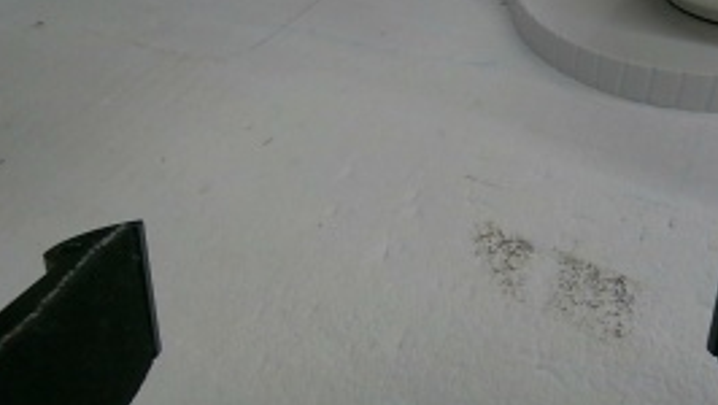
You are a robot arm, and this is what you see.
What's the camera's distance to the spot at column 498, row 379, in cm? around 15.1 centimeters
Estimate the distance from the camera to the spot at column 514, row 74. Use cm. around 24.4 centimeters
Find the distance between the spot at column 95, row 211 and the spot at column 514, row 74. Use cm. around 17.6 centimeters
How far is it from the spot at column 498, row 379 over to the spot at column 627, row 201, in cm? around 7.6 centimeters
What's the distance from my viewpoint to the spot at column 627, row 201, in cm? around 18.5 centimeters
